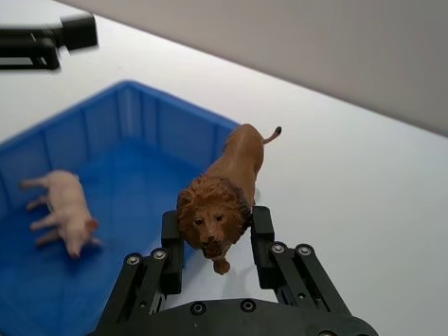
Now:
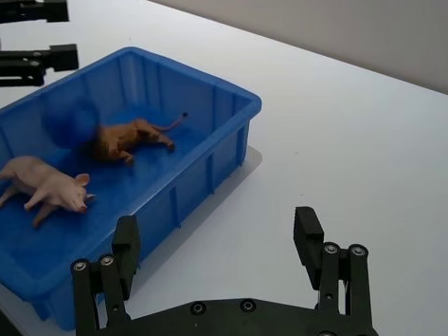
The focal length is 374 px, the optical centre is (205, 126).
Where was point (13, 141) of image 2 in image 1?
[10, 180]
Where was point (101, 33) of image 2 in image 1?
[93, 63]
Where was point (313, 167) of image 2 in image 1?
[312, 207]
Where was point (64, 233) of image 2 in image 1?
[64, 279]
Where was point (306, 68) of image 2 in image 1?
[298, 104]
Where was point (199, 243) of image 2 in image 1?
[204, 288]
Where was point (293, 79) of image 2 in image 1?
[286, 115]
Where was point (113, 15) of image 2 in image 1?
[104, 45]
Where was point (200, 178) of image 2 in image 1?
hidden
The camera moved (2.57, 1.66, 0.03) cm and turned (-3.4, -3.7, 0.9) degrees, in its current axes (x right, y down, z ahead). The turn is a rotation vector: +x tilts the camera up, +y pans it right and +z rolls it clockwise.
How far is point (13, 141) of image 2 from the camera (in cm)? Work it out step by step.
In image 1: (10, 180)
Lens distortion: small
Without the rotation = (10, 180) rotated by (3.4, 3.7, -0.9) degrees = (42, 159)
Disparity in x = 42 - 13 = 29 px
Pixels from centre = 42 - 205 = -163 px
Depth = (focal length * move right - pixels from centre * move ahead) / disparity = (374 * 2.57 - (-163) * 0.03) / 29 = (961.18 - (-4.89)) / 29 = 966.07 / 29 = 33.3 cm
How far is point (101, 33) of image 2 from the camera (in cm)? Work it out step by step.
In image 1: (93, 63)
Lens distortion: small
Without the rotation = (93, 63) rotated by (3.4, 3.7, -0.9) degrees = (117, 43)
Disparity in x = 117 - 101 = 16 px
Pixels from centre = 117 - 205 = -88 px
Depth = (focal length * move right - pixels from centre * move ahead) / disparity = (374 * 2.57 - (-88) * 0.03) / 16 = (961.18 - (-2.64)) / 16 = 963.82 / 16 = 60.2 cm
